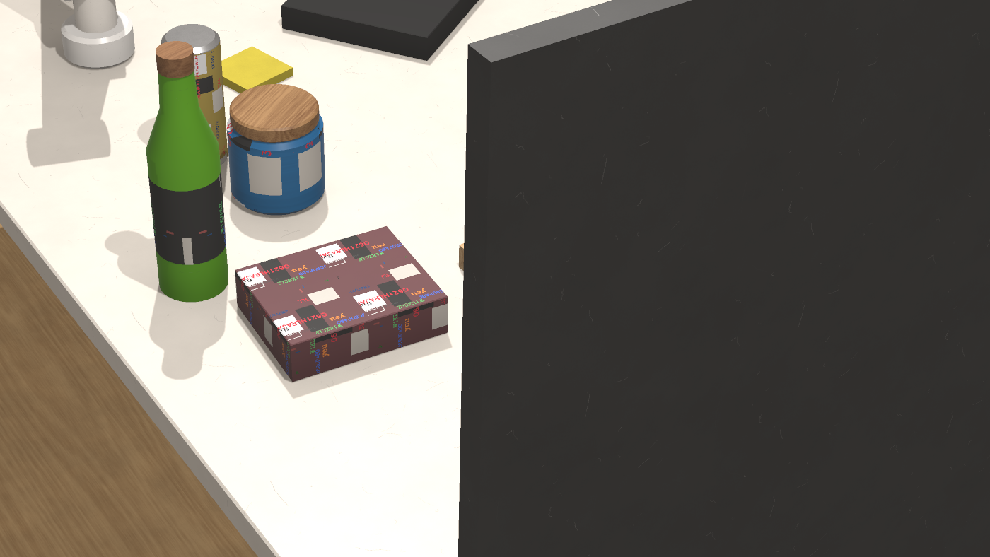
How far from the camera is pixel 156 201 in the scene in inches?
63.28

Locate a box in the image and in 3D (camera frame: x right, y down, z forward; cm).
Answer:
(341, 302), at (-12.7, 2.0, 159.9)

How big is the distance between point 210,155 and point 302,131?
152mm

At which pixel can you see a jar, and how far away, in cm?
(276,149), 171.8 cm

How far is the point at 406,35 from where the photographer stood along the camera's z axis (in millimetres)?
1988

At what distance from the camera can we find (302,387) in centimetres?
157.1

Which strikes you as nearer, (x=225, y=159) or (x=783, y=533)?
(x=783, y=533)

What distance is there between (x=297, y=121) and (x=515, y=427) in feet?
2.42

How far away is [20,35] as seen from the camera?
201.8 cm

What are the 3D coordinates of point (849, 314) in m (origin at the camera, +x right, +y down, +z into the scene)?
(0.215, 0.022, 1.168)

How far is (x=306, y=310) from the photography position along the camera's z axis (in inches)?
62.57

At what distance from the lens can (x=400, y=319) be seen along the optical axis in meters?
1.60

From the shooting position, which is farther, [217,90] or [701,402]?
[217,90]

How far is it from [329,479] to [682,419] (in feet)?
1.43

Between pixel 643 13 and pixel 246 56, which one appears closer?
pixel 643 13

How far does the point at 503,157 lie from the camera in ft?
3.06

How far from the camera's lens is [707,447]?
45.55 inches

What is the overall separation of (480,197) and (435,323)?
0.68 m

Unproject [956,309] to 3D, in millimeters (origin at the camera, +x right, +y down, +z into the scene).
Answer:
(295, 20, 1233)
